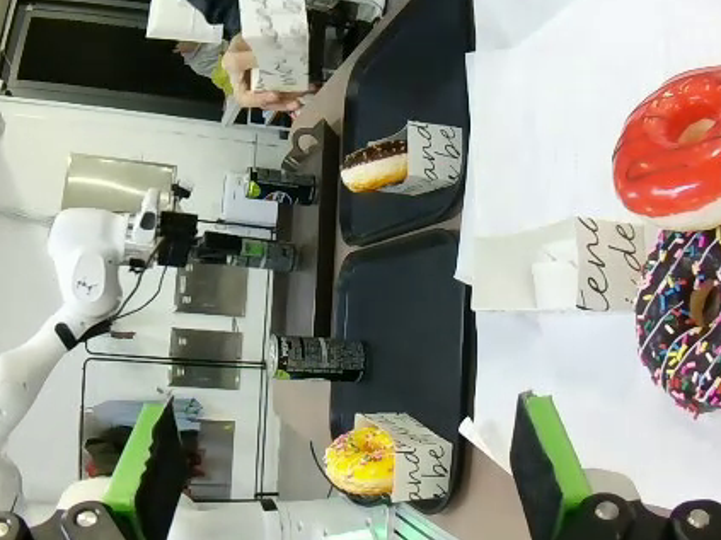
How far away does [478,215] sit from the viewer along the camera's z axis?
445mm

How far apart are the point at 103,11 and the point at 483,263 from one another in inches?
168.82

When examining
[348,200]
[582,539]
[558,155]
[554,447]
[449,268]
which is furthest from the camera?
[348,200]

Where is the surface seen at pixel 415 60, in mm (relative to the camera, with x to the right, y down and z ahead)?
(57, -210, 602)

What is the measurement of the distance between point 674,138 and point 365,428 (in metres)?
0.384

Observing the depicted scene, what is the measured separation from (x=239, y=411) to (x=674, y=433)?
143.16 inches

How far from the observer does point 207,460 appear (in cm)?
363.9

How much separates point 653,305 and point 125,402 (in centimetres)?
371.5

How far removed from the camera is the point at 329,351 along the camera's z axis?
0.668m

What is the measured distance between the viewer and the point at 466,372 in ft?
1.629

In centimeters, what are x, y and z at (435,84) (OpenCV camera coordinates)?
(7.2, -17.2, 56.0)

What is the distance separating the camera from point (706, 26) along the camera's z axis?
267 mm

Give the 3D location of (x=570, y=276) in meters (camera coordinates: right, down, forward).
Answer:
(0.122, 0.005, 0.348)

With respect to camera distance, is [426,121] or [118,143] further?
[118,143]

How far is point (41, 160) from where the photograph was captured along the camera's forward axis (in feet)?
11.978

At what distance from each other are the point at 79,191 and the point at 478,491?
3828mm

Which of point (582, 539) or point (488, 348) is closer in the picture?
point (582, 539)

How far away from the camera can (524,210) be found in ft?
1.338

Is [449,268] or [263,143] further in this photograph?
[263,143]

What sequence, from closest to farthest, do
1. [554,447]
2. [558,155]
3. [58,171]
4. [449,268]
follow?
[554,447] < [558,155] < [449,268] < [58,171]

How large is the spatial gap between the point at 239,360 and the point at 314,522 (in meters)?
2.890

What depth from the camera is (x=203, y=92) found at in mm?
3988

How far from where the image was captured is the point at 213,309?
3729 mm
